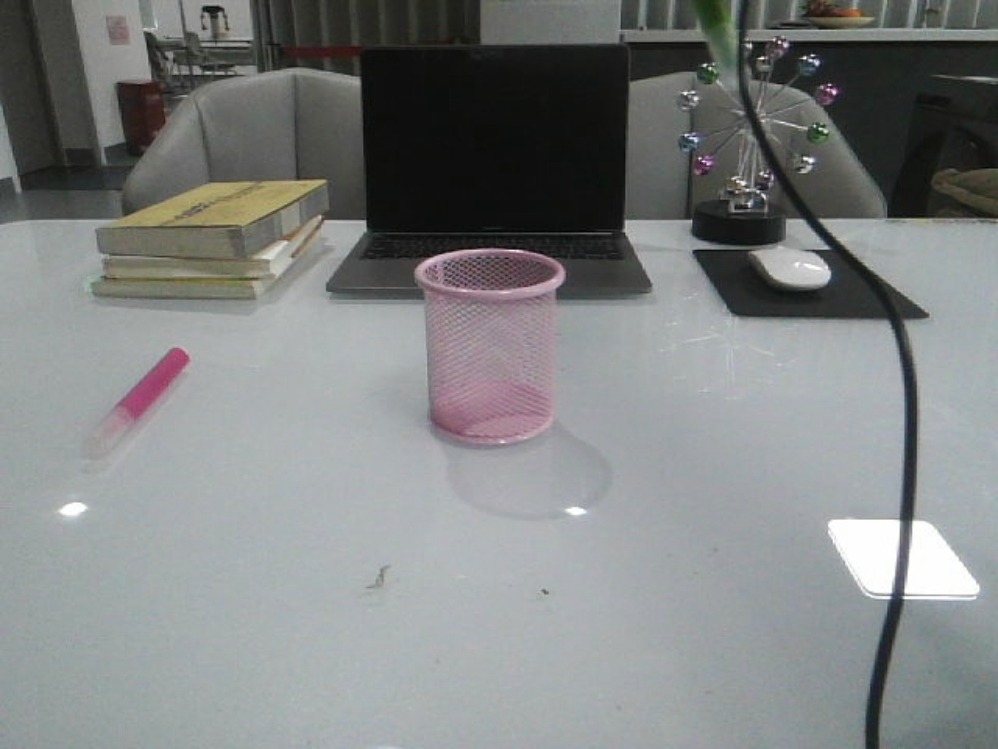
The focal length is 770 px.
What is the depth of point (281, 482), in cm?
43.2
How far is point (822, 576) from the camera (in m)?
0.356
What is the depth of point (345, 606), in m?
0.341
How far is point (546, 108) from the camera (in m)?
0.863
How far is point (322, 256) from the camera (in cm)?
85.6
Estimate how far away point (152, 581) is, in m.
0.356
